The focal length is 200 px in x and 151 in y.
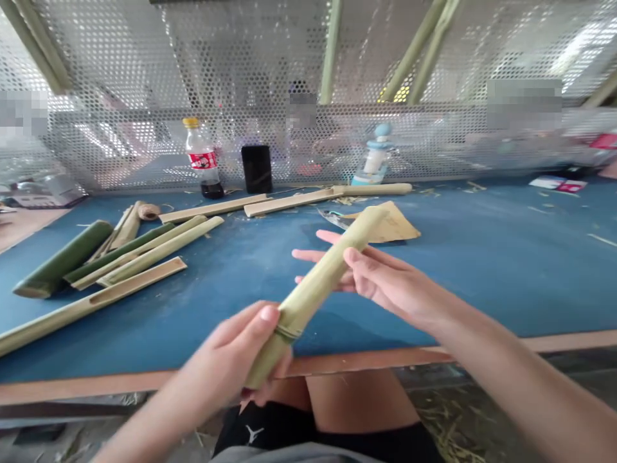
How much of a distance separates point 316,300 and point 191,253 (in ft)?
0.903

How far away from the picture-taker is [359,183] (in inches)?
24.71

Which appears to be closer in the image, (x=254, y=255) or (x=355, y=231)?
(x=355, y=231)

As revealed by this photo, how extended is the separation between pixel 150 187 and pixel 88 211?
0.188 m

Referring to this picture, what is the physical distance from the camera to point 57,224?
379 millimetres

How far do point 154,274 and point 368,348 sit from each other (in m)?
0.315

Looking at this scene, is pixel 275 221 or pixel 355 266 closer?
pixel 355 266

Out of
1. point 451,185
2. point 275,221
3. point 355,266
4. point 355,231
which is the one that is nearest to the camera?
point 355,266

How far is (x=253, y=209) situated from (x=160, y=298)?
1.014 ft

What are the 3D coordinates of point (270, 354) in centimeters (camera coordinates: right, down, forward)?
(-3.2, 13.5, 16.3)

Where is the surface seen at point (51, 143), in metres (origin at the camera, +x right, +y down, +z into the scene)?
(-0.617, -0.283, 0.392)

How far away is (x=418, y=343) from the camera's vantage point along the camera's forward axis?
257mm

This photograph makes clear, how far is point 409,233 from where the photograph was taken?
1.362 feet

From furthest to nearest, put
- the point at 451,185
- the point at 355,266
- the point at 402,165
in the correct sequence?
the point at 402,165
the point at 451,185
the point at 355,266

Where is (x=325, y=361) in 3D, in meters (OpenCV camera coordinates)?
(0.016, 0.184, 0.221)

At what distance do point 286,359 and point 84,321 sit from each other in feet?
0.899

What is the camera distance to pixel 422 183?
0.699m

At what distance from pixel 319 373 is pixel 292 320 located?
106mm

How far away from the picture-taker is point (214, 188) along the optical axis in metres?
0.522

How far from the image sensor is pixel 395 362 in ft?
0.780

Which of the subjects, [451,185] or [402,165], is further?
[402,165]

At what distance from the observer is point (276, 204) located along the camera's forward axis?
1.649 ft

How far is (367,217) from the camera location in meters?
0.219
